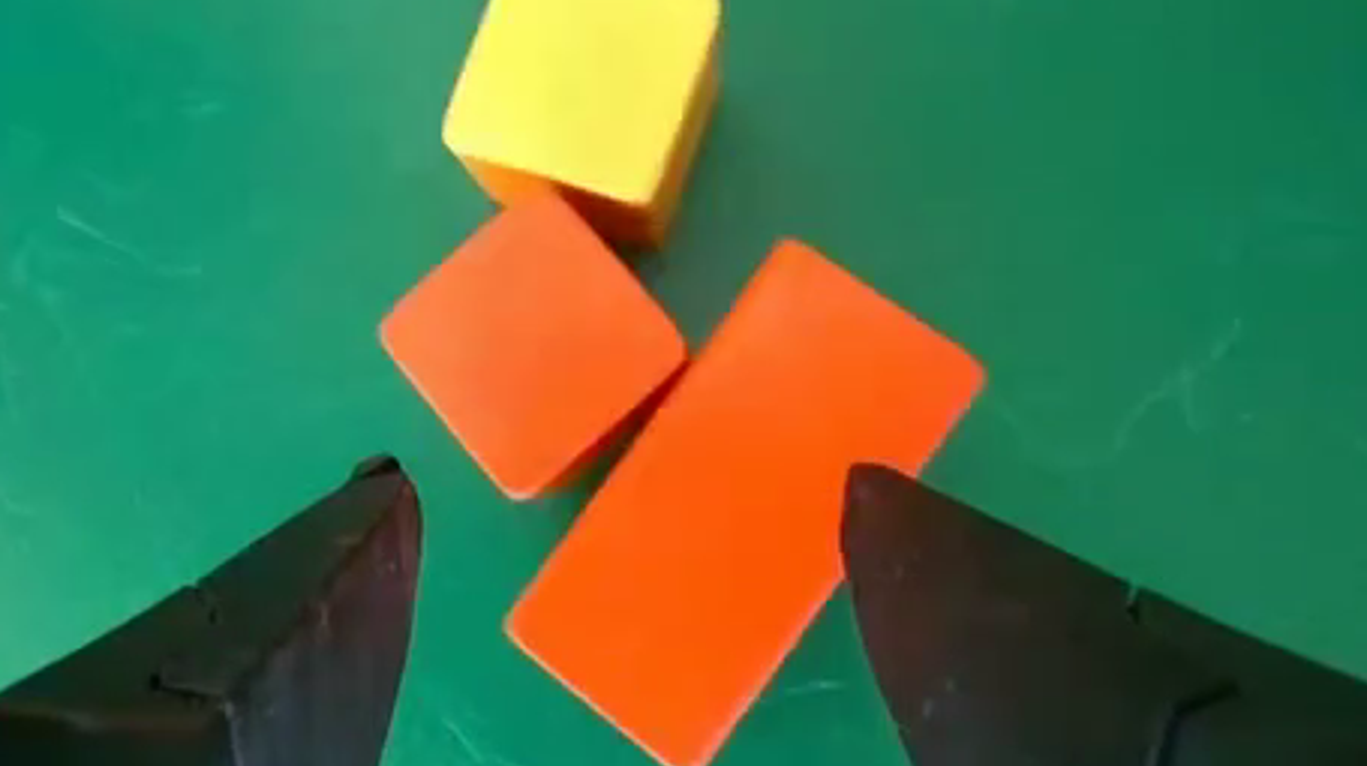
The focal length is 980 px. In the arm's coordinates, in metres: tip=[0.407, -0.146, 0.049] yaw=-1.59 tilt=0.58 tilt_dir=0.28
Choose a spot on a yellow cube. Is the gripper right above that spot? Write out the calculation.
Yellow cube: at (587, 73)
Spot straight below the gripper: (641, 504)
Error right in the image ≈ -0.005 m
Error up in the image ≈ 0.052 m
Image right, in the arm's axes = (cos(yaw), sin(yaw)) = (cos(-1.59), sin(-1.59)) = (-0.019, -1.000)
Image up, in the arm's axes = (-sin(yaw), cos(yaw)) = (1.000, -0.019)
Move = error right × image right + error up × image up = -0.005 × (-0.019, -1.000) + 0.052 × (1.000, -0.019) = (0.052, 0.004) m
Goal = tip + move = (0.407, -0.146) + (0.052, 0.004) = (0.459, -0.142) m
Distance to move = √(0.052² + 0.004²) = 0.052 m
Lined up (within 0.02 m)? 0.052 ≥ 0.02, so no
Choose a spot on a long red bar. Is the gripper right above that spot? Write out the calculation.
Long red bar: at (743, 506)
Spot straight below the gripper: (641, 504)
Error right in the image ≈ 0.012 m
Error up in the image ≈ -0.001 m
Image right, in the arm's axes = (cos(yaw), sin(yaw)) = (cos(-1.59), sin(-1.59)) = (-0.019, -1.000)
Image up, in the arm's axes = (-sin(yaw), cos(yaw)) = (1.000, -0.019)
Move = error right × image right + error up × image up = 0.012 × (-0.019, -1.000) + (-0.001) × (1.000, -0.019) = (-0.001, -0.012) m
Goal = tip + move = (0.407, -0.146) + (-0.001, -0.012) = (0.406, -0.158) m
Distance to move = √((-0.001)² + (-0.012)²) = 0.012 m
Lined up (within 0.02 m)? 0.012 < 0.02, so yes
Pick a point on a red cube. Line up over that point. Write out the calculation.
Red cube: at (530, 343)
Spot straight below the gripper: (641, 504)
Error right in the image ≈ -0.012 m
Error up in the image ≈ 0.019 m
Image right, in the arm's axes = (cos(yaw), sin(yaw)) = (cos(-1.59), sin(-1.59)) = (-0.019, -1.000)
Image up, in the arm's axes = (-sin(yaw), cos(yaw)) = (1.000, -0.019)
Move = error right × image right + error up × image up = -0.012 × (-0.019, -1.000) + 0.019 × (1.000, -0.019) = (0.019, 0.012) m
Goal = tip + move = (0.407, -0.146) + (0.019, 0.012) = (0.426, -0.134) m
Distance to move = √(0.019² + 0.012²) = 0.022 m
Lined up before the move (within 0.02 m)? 0.022 ≥ 0.02, so no
